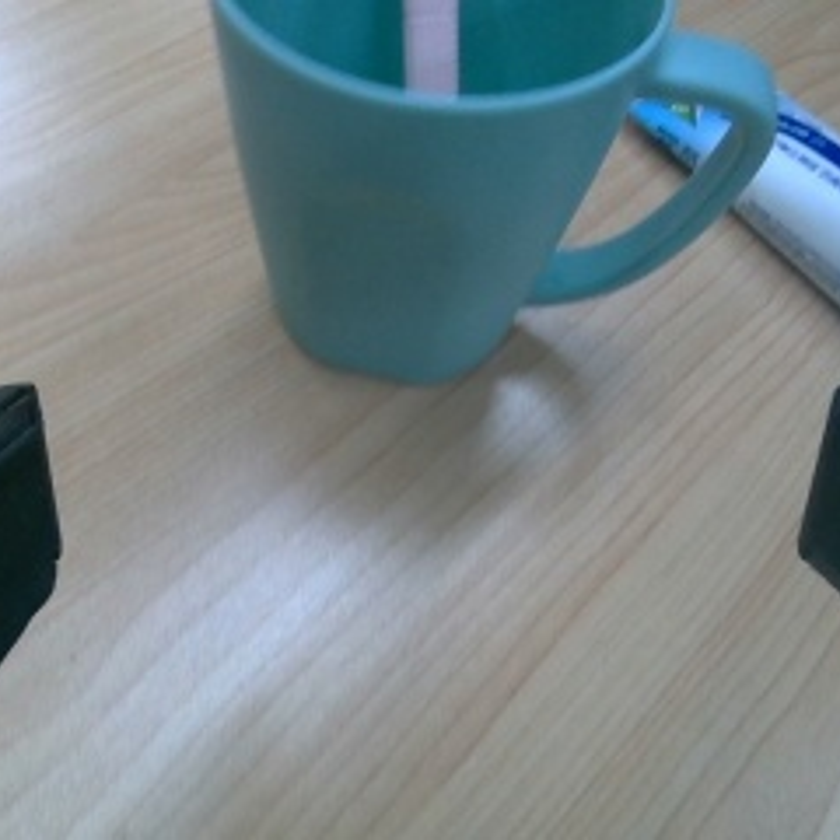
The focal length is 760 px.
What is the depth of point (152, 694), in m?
0.17
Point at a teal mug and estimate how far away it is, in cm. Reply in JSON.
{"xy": [435, 180], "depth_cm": 13.5}
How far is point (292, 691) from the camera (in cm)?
17.3
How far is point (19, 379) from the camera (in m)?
0.20
